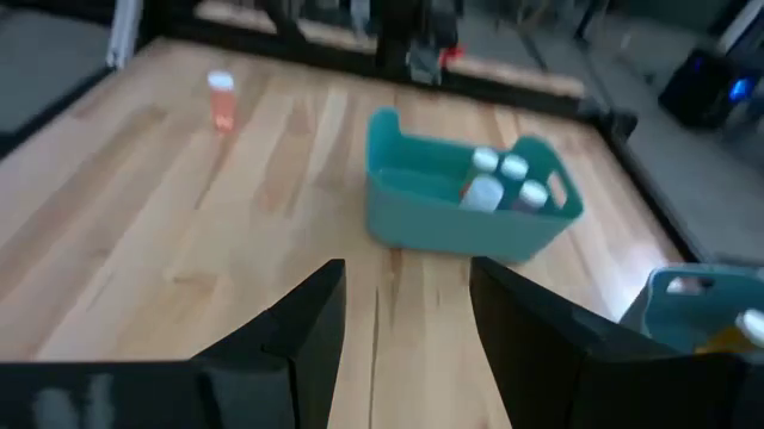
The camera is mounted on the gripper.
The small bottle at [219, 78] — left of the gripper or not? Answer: yes
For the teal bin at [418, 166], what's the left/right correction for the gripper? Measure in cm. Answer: right 3.3
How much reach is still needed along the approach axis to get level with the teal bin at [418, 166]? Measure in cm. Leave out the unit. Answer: 34.4
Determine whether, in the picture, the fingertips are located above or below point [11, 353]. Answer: above
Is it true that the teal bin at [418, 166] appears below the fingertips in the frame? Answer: no
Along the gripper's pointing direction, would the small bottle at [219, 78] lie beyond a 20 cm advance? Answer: yes
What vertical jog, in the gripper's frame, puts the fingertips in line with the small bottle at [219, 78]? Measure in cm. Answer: up 4.4
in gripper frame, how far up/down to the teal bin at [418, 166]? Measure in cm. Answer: down 5.3
